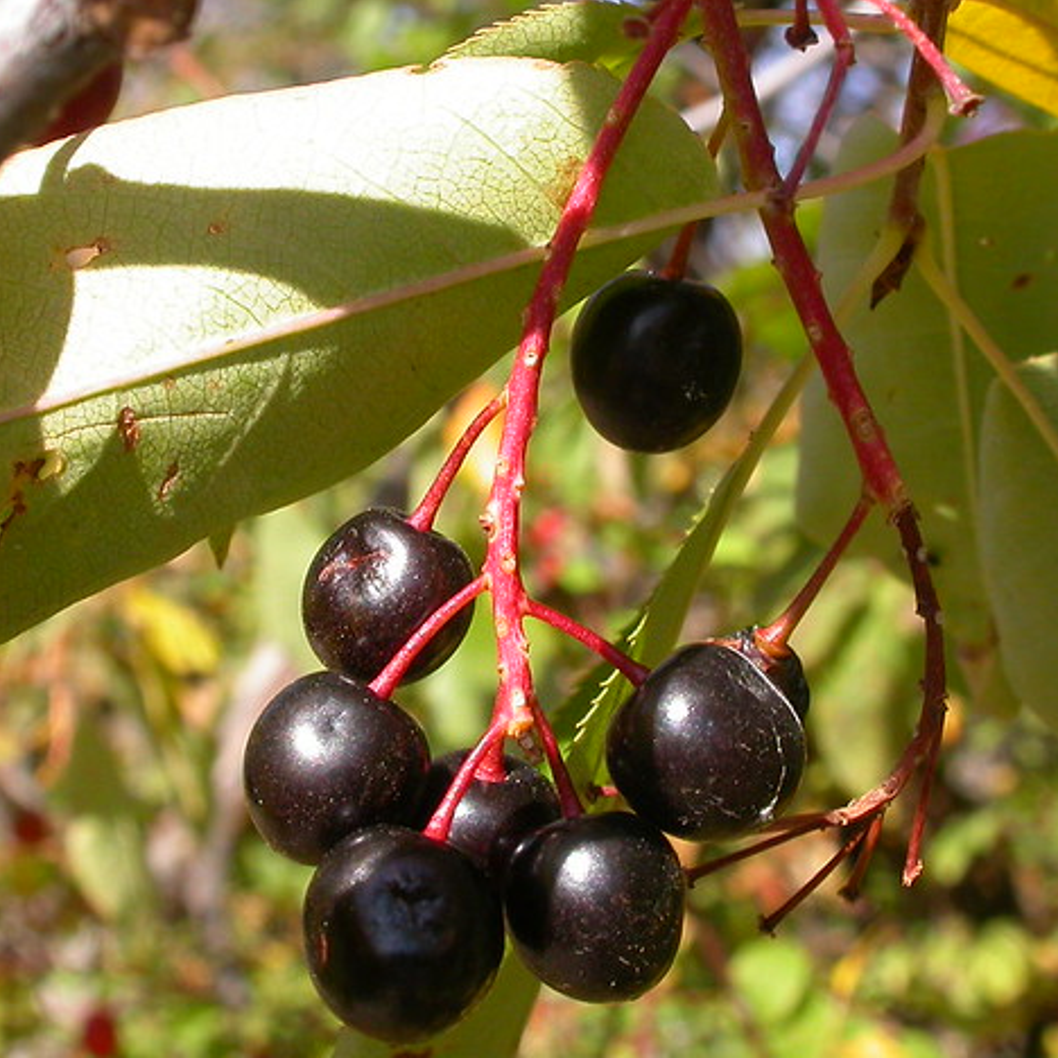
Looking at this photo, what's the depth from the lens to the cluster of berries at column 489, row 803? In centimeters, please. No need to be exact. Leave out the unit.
11
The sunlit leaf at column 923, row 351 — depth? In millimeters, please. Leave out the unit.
145
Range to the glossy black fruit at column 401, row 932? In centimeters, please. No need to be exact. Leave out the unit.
10
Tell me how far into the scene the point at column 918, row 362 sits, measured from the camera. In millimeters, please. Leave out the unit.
145
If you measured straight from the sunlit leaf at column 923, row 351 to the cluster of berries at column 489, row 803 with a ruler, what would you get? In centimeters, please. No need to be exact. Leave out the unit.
4
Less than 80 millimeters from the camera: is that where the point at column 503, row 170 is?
No
